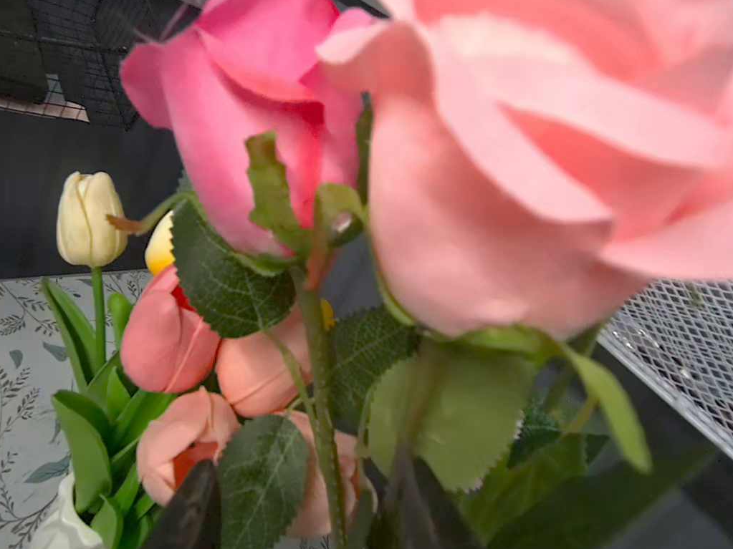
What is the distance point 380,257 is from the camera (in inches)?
2.95

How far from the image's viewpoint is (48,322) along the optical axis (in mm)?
519

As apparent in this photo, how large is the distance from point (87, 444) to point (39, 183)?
462 millimetres

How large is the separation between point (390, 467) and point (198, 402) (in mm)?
83

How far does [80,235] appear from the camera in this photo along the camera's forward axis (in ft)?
0.70

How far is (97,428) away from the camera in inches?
7.64

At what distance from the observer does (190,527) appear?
0.08 metres

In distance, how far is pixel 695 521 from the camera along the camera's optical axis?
40.8cm

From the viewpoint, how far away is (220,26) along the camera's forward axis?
0.266ft

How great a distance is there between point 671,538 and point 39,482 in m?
0.51

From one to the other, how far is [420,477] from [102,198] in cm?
19.6

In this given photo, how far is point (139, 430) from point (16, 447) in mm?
311

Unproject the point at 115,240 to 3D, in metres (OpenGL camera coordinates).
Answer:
(-0.122, 0.016, -0.222)

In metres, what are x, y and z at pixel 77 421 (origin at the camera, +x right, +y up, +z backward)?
(-0.111, -0.052, -0.181)

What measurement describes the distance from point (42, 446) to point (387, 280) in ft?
1.58

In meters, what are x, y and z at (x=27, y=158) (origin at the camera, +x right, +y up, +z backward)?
(-0.385, 0.122, -0.499)

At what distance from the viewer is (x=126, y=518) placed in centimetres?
19.9

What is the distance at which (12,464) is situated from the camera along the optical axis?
404 millimetres
